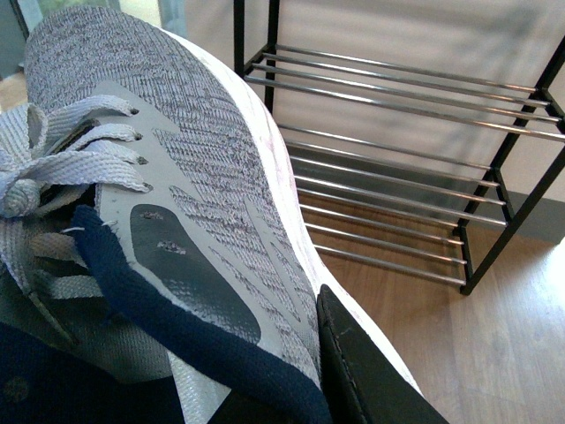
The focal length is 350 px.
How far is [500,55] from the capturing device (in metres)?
0.57

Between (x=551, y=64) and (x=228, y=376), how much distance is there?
712 mm

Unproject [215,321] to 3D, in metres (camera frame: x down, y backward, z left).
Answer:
(0.018, -0.062, 0.012)

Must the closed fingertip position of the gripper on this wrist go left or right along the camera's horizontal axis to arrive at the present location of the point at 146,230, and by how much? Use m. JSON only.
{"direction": "left", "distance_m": 0.035}

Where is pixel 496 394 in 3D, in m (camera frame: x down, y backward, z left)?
(0.286, -0.560, -0.344)

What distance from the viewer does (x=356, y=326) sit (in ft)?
0.25

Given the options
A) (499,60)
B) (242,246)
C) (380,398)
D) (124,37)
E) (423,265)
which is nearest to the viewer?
(380,398)

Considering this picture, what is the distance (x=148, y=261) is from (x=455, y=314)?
70.7 cm

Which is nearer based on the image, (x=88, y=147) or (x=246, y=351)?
(x=246, y=351)

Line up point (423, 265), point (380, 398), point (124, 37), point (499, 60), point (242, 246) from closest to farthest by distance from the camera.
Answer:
1. point (380, 398)
2. point (242, 246)
3. point (124, 37)
4. point (499, 60)
5. point (423, 265)

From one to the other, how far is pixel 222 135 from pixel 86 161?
46 mm

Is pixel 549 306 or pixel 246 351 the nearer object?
pixel 246 351

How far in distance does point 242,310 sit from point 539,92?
702 mm

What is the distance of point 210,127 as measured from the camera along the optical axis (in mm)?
116

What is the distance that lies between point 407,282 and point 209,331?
0.70 metres

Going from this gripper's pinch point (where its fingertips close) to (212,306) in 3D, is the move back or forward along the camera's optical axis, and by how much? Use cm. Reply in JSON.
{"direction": "back", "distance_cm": 3.7}

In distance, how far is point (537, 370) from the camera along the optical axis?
593 mm

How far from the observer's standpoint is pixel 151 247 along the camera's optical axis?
0.222ft

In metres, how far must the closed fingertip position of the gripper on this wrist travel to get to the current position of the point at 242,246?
0.03

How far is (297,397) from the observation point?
61 mm

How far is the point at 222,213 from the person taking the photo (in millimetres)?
89

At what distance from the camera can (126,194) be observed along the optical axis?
7.8cm

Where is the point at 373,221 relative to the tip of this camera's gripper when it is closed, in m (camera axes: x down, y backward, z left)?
(-0.012, -0.678, -0.194)

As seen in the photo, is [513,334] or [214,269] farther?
[513,334]

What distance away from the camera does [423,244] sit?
0.74m

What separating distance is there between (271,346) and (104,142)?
0.07 metres

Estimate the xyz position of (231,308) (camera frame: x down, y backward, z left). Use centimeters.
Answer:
(1.7, -6.5, 0.9)
